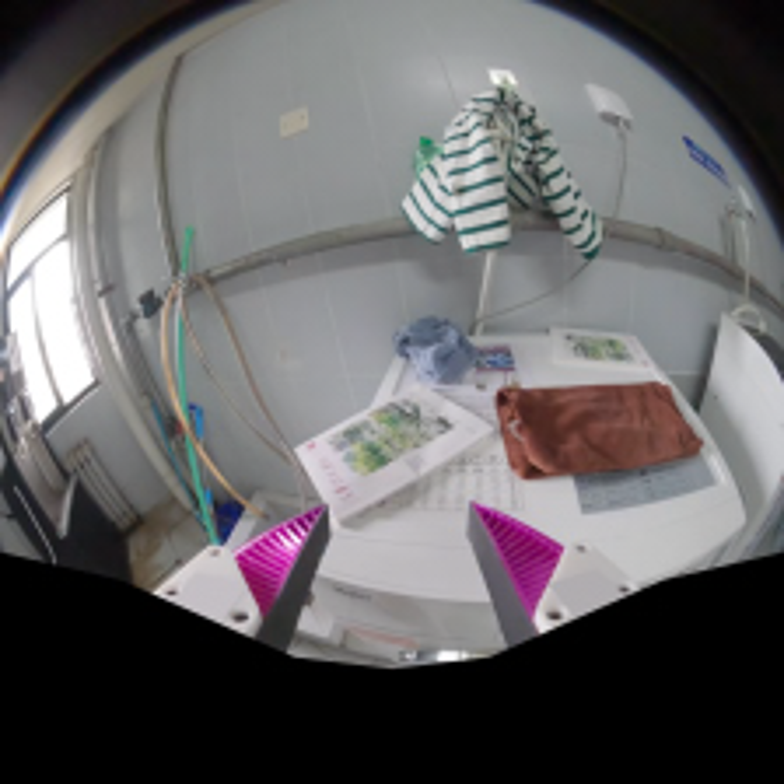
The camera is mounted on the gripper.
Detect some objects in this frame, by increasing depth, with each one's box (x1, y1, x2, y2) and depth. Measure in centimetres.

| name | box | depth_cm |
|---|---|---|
| brown folded cloth | [497, 382, 704, 480] | 34.2 |
| striped shirt | [402, 91, 602, 259] | 39.3 |
| metal pipe | [203, 210, 784, 318] | 57.0 |
| blue crumpled cloth | [392, 315, 476, 385] | 61.0 |

